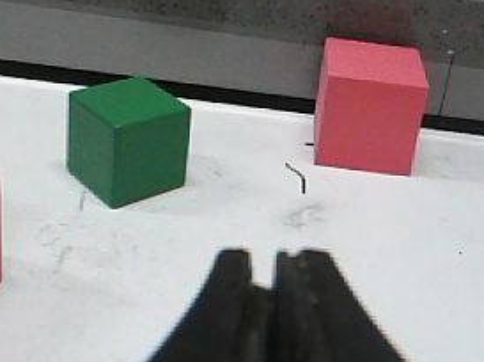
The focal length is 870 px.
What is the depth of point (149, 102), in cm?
46.2
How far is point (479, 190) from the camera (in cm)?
52.2
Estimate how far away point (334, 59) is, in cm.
51.9
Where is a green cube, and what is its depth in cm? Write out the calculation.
Pixel: (130, 128)
Opposite edges: (128, 78), (128, 203)
Apparent size = 203 - 78 = 125 px
True size ≈ 6.9 cm
Distance from the camera = focal length · true size / apparent size = 870 · 6.9 / 125 = 48.0 cm
